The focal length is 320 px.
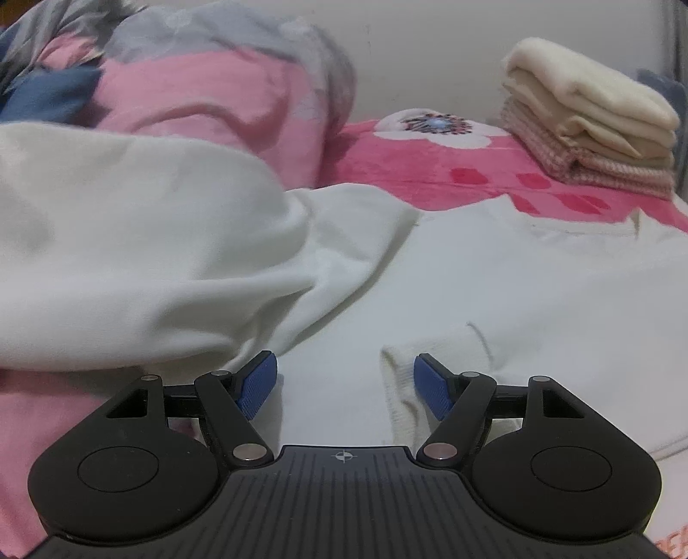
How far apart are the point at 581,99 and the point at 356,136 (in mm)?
347

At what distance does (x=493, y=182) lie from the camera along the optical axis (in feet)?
1.095

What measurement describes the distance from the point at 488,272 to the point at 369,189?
0.103 meters

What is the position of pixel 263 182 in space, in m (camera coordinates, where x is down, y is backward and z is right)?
(-0.064, -0.188, -0.051)

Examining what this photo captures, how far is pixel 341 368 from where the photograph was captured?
0.166 metres

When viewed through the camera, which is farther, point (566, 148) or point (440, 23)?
point (440, 23)

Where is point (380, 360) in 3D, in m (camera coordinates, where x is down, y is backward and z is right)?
(0.039, -0.165, 0.018)

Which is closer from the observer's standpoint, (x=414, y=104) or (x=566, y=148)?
(x=566, y=148)

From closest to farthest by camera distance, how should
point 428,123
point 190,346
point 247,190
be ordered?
point 190,346
point 247,190
point 428,123

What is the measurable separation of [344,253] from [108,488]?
18.9 centimetres

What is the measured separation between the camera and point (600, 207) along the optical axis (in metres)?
0.277

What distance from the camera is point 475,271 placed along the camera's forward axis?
0.706 feet

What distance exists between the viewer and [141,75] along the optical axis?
0.180 m

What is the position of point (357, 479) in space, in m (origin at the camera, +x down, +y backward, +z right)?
(0.038, -0.055, 0.002)

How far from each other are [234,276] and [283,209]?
0.202ft

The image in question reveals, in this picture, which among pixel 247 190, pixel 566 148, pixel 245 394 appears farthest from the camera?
pixel 566 148

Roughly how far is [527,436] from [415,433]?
0.077 meters

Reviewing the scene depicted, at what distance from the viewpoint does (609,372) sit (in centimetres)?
12.7

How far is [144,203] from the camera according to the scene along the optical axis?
14.2cm

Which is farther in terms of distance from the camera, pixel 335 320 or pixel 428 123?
pixel 428 123

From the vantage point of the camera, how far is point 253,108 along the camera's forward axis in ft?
0.721

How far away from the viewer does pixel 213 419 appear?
73 mm

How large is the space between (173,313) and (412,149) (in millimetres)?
398
